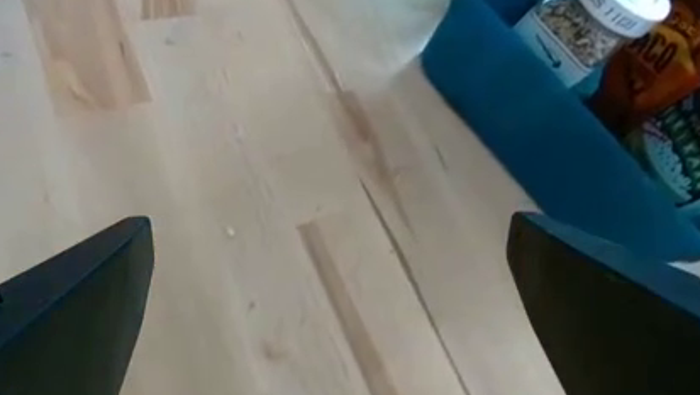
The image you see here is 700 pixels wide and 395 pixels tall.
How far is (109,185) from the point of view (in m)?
0.230

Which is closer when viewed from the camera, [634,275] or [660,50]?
[634,275]

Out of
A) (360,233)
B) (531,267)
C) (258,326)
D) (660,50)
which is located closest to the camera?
(531,267)

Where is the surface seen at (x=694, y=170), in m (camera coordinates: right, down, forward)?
(0.171, -0.014, 0.293)

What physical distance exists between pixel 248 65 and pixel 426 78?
11.3cm

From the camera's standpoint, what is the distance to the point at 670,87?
0.305m

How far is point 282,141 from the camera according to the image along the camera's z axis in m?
0.276

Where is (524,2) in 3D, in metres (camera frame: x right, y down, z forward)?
(0.116, -0.131, 0.374)

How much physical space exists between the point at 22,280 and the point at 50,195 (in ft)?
0.540

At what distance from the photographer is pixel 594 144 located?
0.948 feet

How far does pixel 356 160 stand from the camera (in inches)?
11.47

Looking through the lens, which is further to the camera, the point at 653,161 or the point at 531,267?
the point at 653,161

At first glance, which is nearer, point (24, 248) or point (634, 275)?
point (634, 275)

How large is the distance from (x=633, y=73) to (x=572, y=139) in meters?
0.064

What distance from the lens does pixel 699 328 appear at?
0.070 m

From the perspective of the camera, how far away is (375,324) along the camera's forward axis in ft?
0.846

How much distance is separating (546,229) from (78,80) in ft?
0.731

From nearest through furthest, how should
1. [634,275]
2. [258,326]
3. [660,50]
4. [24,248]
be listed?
[634,275], [24,248], [258,326], [660,50]

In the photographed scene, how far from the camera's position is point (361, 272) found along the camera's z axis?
0.266 metres

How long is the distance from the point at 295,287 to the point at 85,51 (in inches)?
5.91

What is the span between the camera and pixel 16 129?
222mm

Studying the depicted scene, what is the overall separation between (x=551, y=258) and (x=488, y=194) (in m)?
0.228

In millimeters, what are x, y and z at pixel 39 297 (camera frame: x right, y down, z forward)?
(-40, 13, 69)
